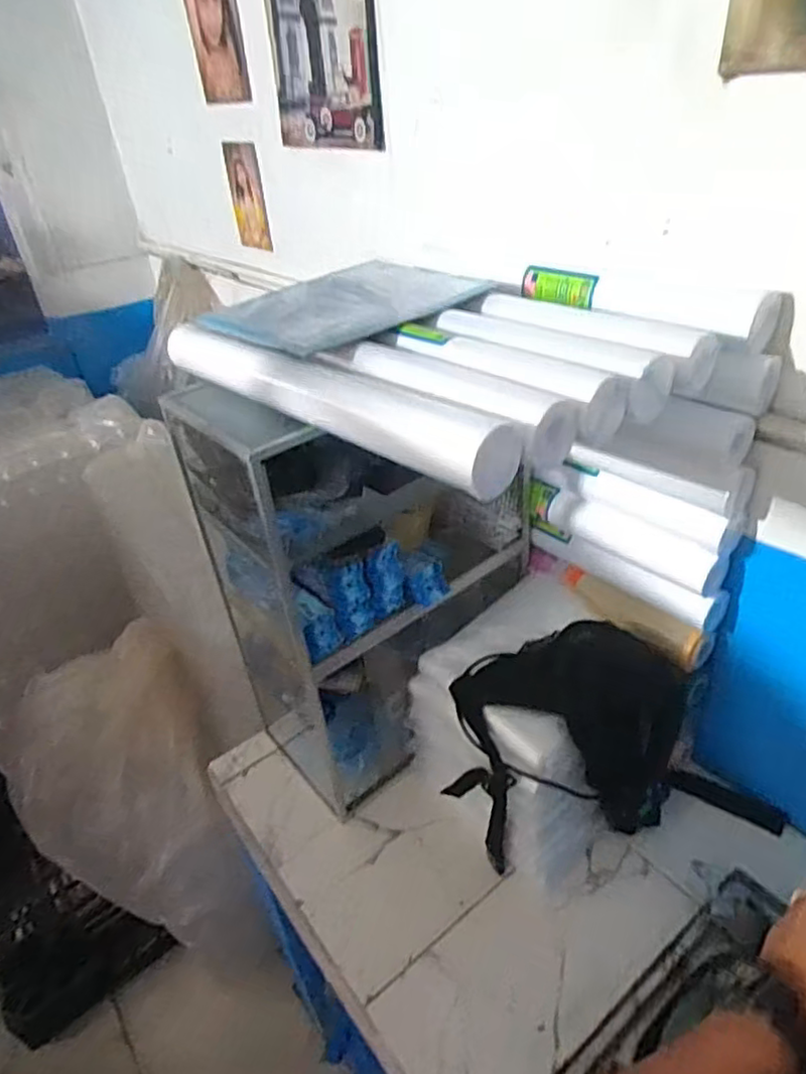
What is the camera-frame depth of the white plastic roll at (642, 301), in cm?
73.8
